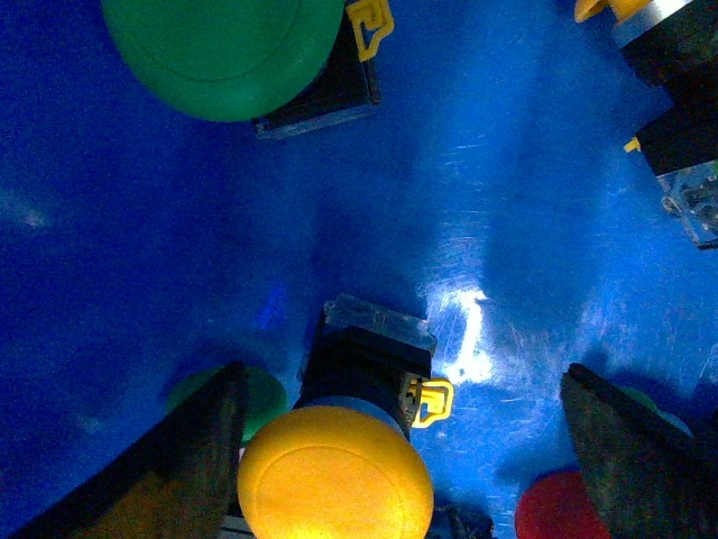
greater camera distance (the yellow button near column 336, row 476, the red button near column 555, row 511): red button
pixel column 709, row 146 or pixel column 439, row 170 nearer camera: pixel column 709, row 146
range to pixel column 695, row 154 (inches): 4
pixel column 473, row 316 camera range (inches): 6
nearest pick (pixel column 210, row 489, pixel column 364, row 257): pixel column 210, row 489
